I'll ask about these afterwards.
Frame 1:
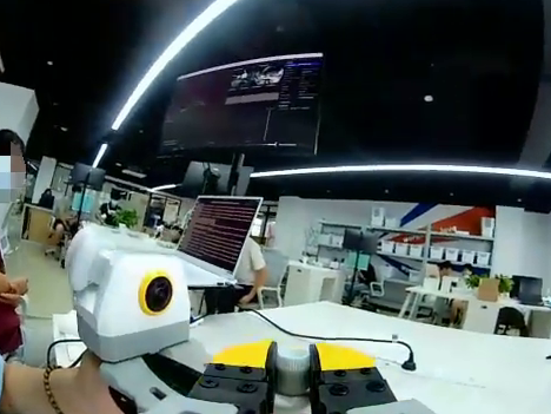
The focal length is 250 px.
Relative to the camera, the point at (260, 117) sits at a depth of 0.71 m.
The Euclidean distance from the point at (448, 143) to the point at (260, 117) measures 3.41 m.
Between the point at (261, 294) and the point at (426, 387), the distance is 1.99 m.
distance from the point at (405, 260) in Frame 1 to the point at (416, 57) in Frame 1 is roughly 3.99 m
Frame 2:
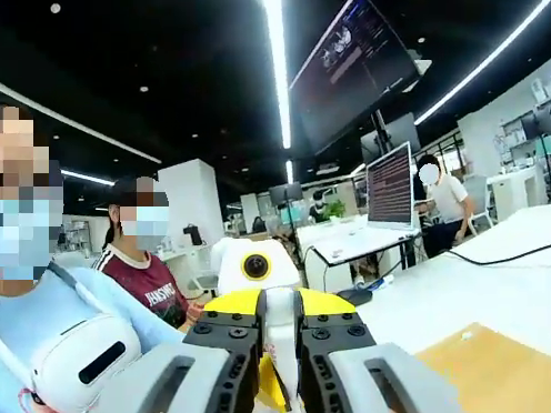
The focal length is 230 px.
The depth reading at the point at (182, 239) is 4.03 m.
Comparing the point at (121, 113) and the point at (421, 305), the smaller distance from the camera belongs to the point at (421, 305).
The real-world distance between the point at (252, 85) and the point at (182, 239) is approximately 2.88 m.
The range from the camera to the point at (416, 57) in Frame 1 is 1.82 m.
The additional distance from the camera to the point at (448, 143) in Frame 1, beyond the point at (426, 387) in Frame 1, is 2.57 m.
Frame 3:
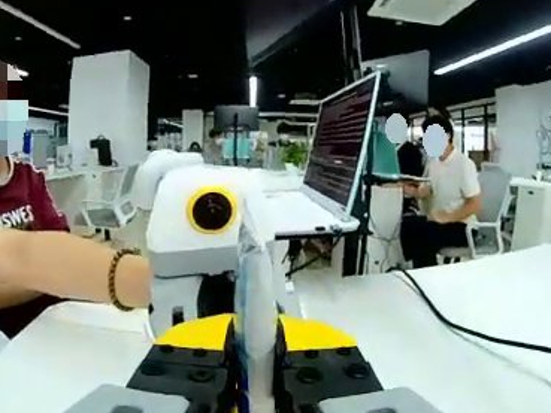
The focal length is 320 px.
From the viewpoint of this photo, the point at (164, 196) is 0.17 m away.
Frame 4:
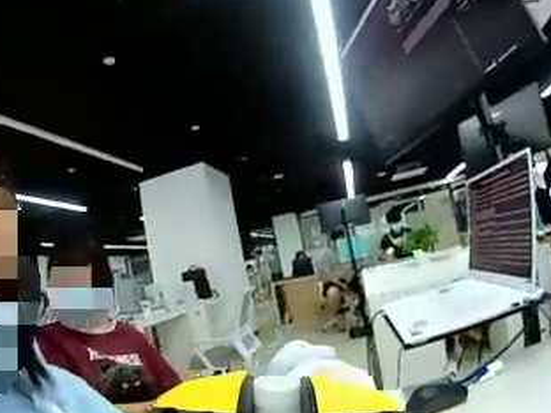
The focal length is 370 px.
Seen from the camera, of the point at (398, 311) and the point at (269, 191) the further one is the point at (269, 191).
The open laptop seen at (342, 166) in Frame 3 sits 0.52 m from the camera.
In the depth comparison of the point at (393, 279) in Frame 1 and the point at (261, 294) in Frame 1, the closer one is the point at (261, 294) in Frame 1.
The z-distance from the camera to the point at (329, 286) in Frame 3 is 0.52 m.
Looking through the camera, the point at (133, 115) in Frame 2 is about 2.66 m away.
